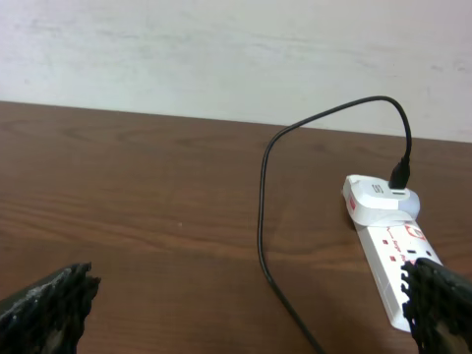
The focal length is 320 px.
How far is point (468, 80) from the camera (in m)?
0.553
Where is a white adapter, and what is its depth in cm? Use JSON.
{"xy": [383, 207], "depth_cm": 32.2}
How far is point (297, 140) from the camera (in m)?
0.555
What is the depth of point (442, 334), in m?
0.072
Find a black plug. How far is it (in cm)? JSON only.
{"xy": [400, 173], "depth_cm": 33.7}
